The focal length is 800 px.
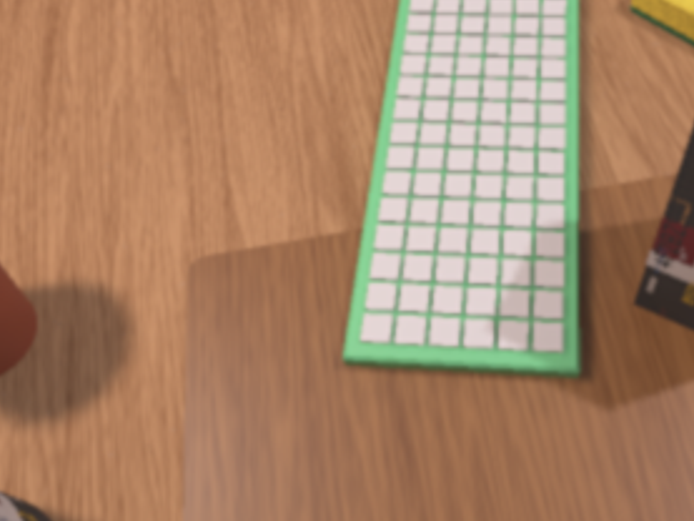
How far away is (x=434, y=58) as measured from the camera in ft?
1.747

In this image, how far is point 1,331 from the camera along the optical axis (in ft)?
1.552

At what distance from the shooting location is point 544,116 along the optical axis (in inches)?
19.55

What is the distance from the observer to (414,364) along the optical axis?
1.467ft

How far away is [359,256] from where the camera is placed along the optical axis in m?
0.480

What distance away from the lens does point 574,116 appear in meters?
0.496

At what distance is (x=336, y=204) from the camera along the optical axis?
0.515m

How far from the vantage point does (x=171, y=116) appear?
22.44 inches

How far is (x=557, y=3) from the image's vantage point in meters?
0.537
